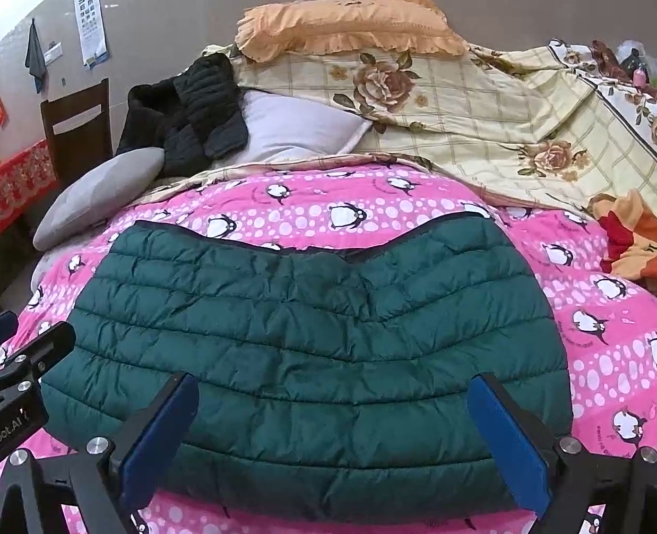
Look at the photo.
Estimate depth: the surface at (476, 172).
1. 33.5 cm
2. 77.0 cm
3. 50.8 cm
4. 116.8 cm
2. 77.0 cm
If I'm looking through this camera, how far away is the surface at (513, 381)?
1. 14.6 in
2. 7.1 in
2. 7.1 in
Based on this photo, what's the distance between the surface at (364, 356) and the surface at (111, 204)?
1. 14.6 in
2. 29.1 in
2. 29.1 in
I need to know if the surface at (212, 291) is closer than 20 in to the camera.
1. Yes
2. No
1. Yes
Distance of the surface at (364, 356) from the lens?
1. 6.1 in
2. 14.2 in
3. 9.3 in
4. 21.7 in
3. 9.3 in
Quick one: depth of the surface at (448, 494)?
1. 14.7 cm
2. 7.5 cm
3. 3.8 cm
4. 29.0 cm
1. 14.7 cm
